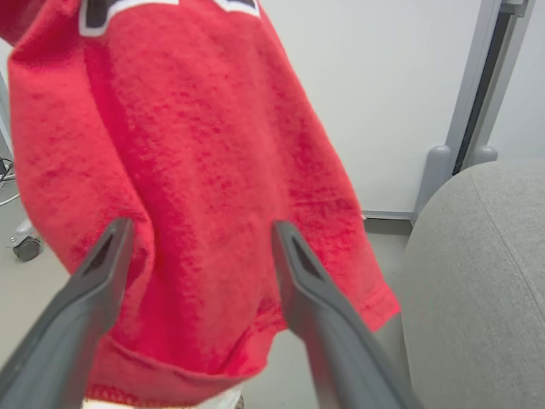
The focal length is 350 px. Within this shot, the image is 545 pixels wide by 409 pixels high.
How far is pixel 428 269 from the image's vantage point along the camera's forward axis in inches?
18.24

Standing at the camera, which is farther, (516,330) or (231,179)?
(516,330)

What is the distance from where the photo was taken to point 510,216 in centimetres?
38.9

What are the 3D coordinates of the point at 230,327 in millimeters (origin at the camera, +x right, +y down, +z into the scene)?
(-15, 43, 121)

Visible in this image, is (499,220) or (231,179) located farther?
(499,220)

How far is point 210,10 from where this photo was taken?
104mm

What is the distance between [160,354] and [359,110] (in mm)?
682

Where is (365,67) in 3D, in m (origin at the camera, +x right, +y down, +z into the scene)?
(0.164, -0.249, 0.676)

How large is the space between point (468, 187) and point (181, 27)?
1.467 ft

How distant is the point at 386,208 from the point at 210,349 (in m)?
0.779

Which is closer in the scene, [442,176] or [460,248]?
[460,248]

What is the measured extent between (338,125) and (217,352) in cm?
67.3

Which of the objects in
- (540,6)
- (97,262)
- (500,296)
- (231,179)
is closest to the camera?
(97,262)

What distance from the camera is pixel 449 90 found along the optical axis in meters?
0.691

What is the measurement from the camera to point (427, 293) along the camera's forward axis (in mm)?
450

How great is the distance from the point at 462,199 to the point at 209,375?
1.375 ft

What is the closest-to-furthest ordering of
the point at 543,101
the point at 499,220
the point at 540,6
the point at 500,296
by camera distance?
1. the point at 500,296
2. the point at 499,220
3. the point at 540,6
4. the point at 543,101

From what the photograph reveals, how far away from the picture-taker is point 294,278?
8.3cm

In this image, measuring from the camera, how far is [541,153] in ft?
2.452

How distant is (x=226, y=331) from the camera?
120 millimetres

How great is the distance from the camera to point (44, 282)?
2.436ft

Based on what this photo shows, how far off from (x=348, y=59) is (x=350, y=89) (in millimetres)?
56

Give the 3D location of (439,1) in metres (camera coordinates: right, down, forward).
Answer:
(0.266, -0.326, 0.613)
